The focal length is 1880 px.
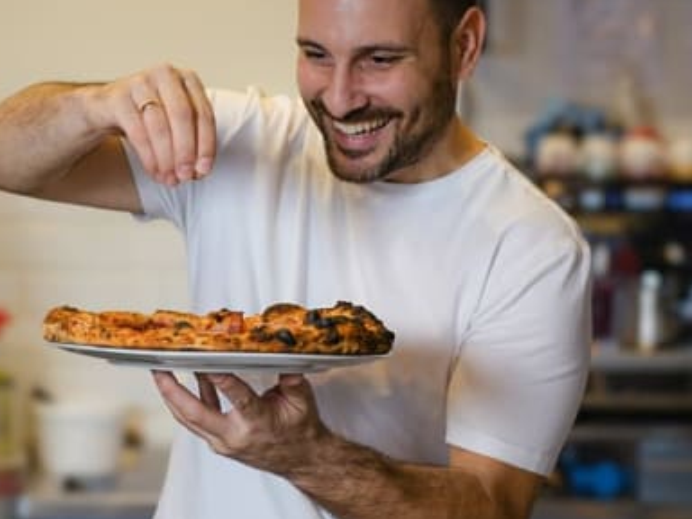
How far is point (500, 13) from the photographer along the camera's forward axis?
5017mm

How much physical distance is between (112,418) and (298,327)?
101 inches

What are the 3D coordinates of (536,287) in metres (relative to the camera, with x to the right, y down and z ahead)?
(0.21, 0.03, 2.10)

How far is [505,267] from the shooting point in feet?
6.94

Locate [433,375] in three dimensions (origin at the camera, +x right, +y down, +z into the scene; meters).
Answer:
(0.10, 0.13, 2.14)

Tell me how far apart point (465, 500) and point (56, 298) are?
2944mm

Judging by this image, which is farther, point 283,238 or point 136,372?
point 136,372

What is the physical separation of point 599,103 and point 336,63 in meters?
3.05

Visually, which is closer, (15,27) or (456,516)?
(456,516)

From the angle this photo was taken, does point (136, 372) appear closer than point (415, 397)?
No

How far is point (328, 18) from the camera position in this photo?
2.06 m

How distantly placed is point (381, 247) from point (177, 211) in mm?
266

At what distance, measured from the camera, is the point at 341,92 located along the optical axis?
80.7 inches

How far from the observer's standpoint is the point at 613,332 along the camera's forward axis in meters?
4.64

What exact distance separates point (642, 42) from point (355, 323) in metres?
3.39

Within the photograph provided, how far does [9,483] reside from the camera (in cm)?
423

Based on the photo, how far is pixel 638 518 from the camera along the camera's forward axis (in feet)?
14.2

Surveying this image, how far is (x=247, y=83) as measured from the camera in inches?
187

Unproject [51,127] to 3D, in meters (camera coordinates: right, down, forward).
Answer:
(-0.33, -0.15, 2.08)

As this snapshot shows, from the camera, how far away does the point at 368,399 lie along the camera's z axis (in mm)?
2131

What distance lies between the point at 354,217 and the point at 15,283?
271 centimetres
